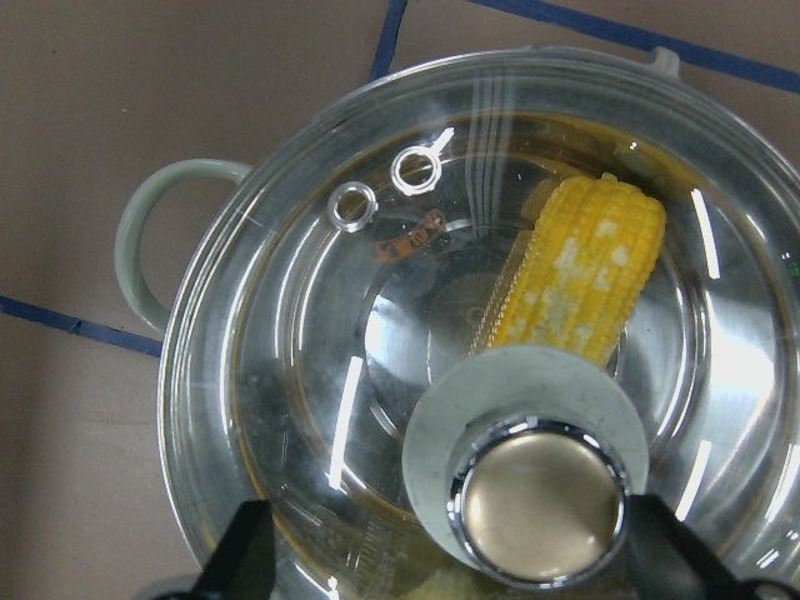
- the corn at <583, 268> depth from viewpoint (millimeters): 228
- camera depth of the knob at <536, 506> (millimeters): 140
- the knob at <536, 506> measured width (millimeters): 60
